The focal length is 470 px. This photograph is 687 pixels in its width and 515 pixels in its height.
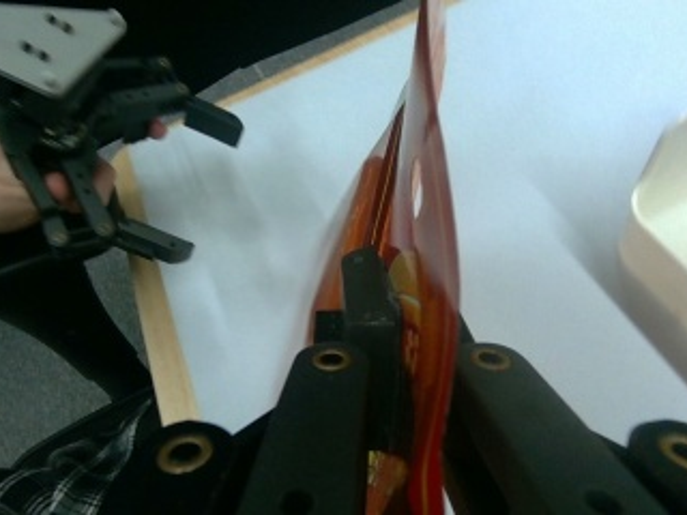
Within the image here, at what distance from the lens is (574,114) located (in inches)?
13.82

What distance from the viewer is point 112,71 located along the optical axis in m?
0.274

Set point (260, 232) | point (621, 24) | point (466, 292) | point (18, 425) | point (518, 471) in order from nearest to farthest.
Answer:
1. point (518, 471)
2. point (466, 292)
3. point (260, 232)
4. point (621, 24)
5. point (18, 425)

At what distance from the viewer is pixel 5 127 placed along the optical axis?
0.237 meters

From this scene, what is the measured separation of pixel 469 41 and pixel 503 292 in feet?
0.799

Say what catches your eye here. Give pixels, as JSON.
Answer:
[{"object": "packet", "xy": [428, 215]}]

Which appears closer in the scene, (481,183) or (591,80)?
(481,183)

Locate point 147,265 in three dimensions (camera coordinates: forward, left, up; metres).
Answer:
(0.364, 0.154, -0.006)

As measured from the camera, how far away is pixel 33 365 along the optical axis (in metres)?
1.168

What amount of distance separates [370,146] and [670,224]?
0.696 ft

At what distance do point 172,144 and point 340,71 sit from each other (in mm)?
167

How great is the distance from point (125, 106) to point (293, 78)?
19.7cm

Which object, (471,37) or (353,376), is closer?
(353,376)

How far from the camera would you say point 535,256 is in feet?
0.990

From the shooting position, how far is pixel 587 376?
26.1 cm

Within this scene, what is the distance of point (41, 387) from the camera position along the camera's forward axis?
44.70 inches

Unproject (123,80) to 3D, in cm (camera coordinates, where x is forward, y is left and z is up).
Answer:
(28.2, 13.4, 10.8)

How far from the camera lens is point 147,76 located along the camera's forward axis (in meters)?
0.294
